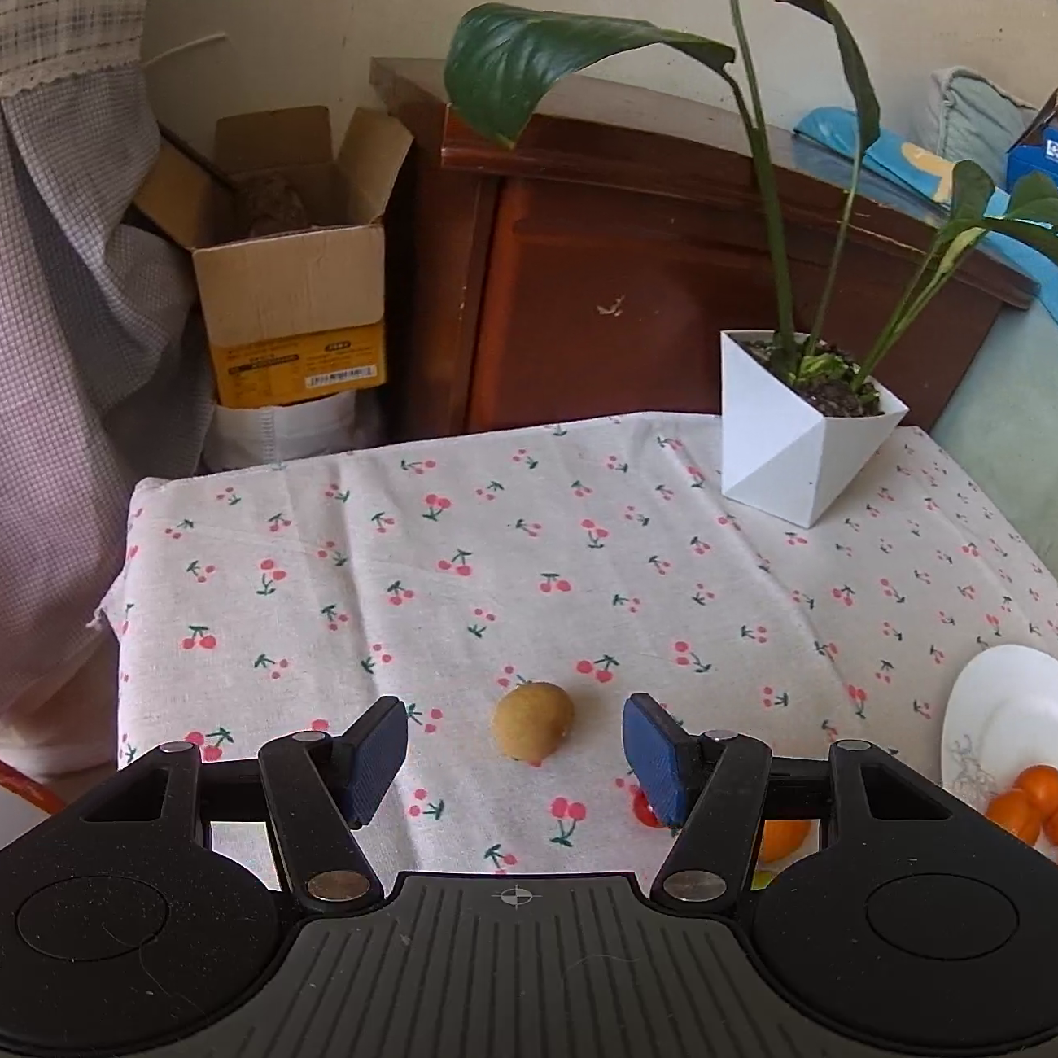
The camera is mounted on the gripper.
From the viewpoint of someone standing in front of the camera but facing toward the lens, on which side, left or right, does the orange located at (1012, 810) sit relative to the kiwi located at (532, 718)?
Left.
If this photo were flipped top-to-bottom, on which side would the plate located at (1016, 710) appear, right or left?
Right.
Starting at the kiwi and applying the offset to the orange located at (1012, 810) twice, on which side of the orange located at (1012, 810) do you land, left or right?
Right.
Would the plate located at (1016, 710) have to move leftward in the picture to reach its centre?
Yes.
